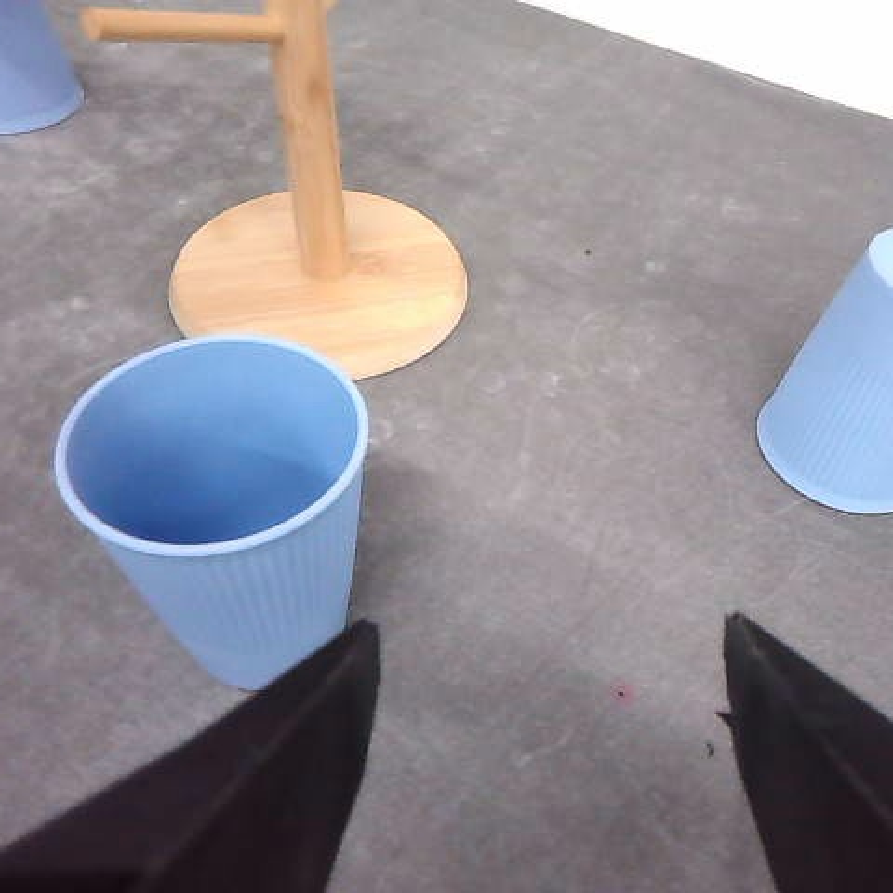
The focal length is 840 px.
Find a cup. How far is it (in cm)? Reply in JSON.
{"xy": [211, 456], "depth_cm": 29.2}
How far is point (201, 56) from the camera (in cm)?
60.1
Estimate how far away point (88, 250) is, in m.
0.45
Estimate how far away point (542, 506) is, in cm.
37.0
